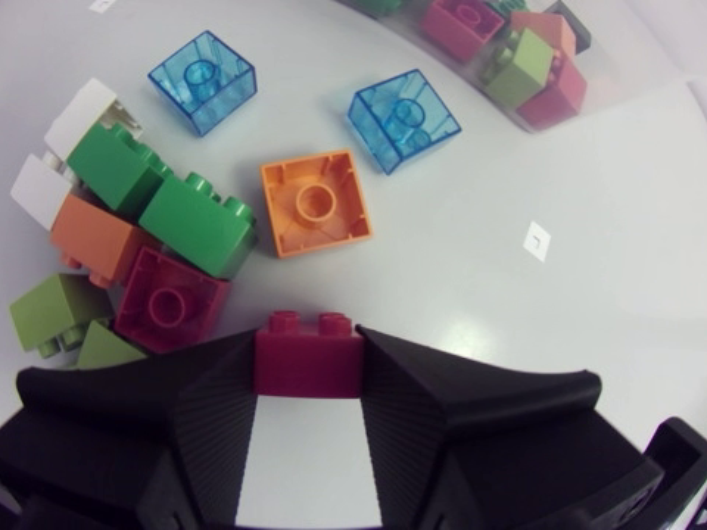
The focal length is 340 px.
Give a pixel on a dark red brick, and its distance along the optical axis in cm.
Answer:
(308, 355), 9.7 cm

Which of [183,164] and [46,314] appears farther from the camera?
[183,164]

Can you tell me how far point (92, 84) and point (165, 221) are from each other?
6.9 centimetres

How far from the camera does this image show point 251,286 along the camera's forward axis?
0.12 meters

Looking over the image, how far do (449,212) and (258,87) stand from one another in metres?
0.10

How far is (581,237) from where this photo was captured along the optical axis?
0.16 metres

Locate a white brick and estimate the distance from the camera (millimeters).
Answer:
[77,125], 82 millimeters

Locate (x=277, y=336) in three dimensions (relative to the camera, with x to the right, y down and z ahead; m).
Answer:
(-0.022, 0.021, 0.096)

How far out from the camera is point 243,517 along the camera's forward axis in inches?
4.53

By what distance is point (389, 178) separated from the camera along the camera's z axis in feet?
0.45

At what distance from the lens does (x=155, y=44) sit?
0.12 metres

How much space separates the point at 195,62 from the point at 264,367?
4.49 inches

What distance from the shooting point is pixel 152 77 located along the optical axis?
96mm

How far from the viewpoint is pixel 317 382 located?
98mm

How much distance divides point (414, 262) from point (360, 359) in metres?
0.05

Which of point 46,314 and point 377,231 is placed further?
point 377,231

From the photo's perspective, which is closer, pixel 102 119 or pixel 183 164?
pixel 102 119

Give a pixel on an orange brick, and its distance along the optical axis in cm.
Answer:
(317, 202), 11.3 cm

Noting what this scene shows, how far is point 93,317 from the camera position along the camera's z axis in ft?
0.30

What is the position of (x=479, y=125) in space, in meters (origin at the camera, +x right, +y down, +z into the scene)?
(0.064, -0.067, 0.147)
